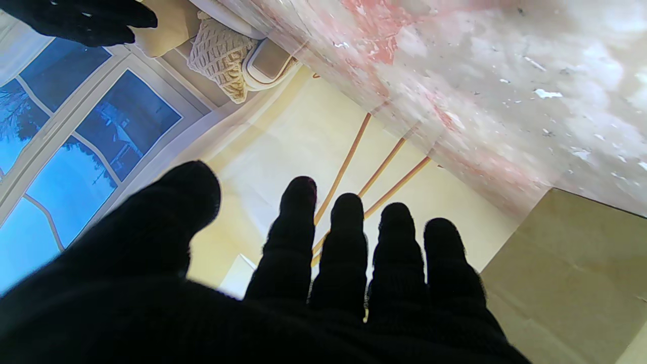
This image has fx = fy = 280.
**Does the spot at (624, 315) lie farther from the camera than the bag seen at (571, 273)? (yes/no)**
No

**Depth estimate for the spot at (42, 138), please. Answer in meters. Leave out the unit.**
0.675

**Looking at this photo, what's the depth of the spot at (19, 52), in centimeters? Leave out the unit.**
70.8

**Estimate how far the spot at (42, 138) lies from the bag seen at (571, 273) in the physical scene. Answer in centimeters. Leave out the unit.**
102.3

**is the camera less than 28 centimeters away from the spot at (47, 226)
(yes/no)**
No

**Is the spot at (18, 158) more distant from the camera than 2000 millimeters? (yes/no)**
No

